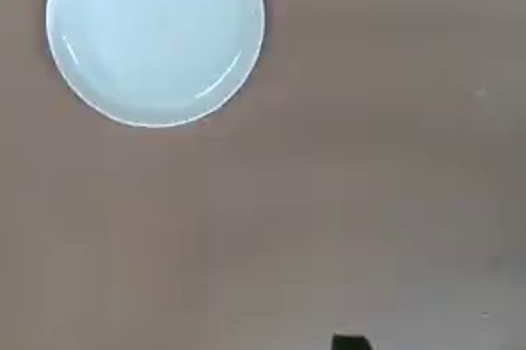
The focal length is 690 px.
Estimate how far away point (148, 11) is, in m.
0.590
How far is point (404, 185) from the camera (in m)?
0.645
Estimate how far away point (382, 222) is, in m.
0.655
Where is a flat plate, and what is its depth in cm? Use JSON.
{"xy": [153, 16], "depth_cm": 59.2}
